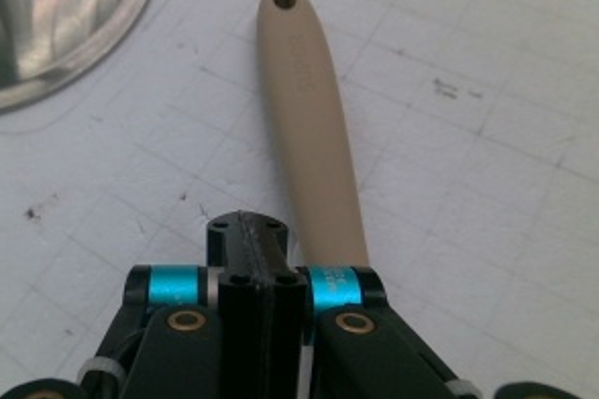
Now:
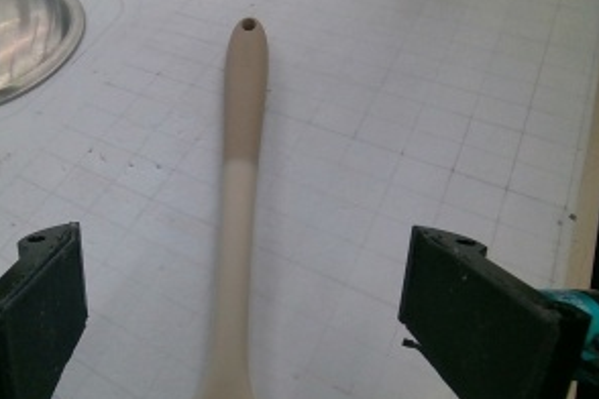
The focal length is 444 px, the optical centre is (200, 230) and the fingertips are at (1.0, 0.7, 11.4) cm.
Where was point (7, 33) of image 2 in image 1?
out of view
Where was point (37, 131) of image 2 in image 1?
[98, 154]
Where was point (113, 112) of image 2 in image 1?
[214, 125]
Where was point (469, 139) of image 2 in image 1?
out of view
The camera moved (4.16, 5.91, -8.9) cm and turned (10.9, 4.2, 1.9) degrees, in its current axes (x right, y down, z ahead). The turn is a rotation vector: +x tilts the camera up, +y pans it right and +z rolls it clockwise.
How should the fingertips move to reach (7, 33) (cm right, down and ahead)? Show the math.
Match in image 1: out of view, so can't triangulate
Estimated depth ≈ 28.8 cm
Right of the camera = (x - centre x) · depth / focal length = (7 - 200) · 28.8 / 444 = -12.5 cm
Down from the camera = (y - centre y) · depth / focal length = (33 - 230) · 28.8 / 444 = -12.8 cm
From the fingertips = (right, down, depth) - fingertips = (-12.5, -12.8, 28.8) - (1.0, 0.7, 11.4) = (-13.5, -13.5, 17.4) cm
Is that point where the fingertips would close? no
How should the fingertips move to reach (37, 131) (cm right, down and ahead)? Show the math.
Match in image 1: (98, 154)
Lens distortion: small
Corrected for the turn = (98, 154) rotated by (-10.9, -4.2, -1.9) degrees = (64, 243)
Shift in y = 243 - 131 = 112 px
Pixels from centre = 243 - 230 = 13 px
Depth = (focal length · move down - pixels from centre · move ahead) / shift = (444 · 5.91 - 13 · (-8.9)) / 112 = (2624.04 - (-115.7)) / 112 = 2739.74 / 112 = 24.5 cm
Right of the camera = (x - centre x) · depth / focal length = (37 - 200) · 24.5 / 444 = -9.0 cm
Down from the camera = (y - centre y) · depth / focal length = (131 - 230) · 24.5 / 444 = -5.5 cm
From the fingertips = (right, down, depth) - fingertips = (-9.0, -5.5, 24.5) - (1.0, 0.7, 11.4) = (-10.0, -6.2, 13.1) cm
Is that point where the fingertips would close? no
